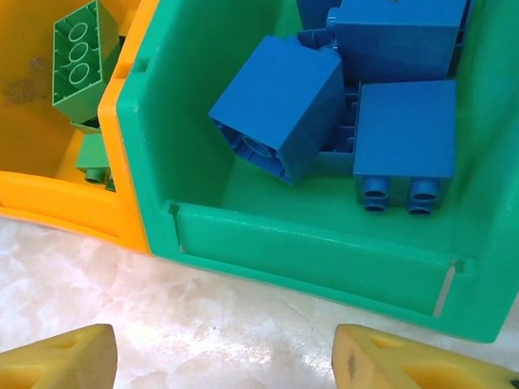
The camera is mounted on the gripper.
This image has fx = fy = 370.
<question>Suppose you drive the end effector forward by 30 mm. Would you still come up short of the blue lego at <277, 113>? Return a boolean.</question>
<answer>True</answer>
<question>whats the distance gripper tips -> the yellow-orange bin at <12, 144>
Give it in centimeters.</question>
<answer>~18.1 cm.</answer>
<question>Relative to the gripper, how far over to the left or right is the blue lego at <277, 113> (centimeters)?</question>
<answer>Right 1.8 cm.</answer>
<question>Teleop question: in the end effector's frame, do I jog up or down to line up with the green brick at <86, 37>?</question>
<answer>Up.</answer>
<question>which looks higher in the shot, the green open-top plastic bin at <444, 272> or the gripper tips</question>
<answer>The green open-top plastic bin at <444, 272>.</answer>
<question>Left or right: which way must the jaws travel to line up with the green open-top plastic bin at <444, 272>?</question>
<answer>Right.</answer>
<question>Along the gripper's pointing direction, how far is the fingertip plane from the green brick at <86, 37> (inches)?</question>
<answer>~6.0 in.</answer>
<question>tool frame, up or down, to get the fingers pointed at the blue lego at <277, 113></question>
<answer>Up.</answer>
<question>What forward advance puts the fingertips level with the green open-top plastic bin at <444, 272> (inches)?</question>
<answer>~0.6 in.</answer>
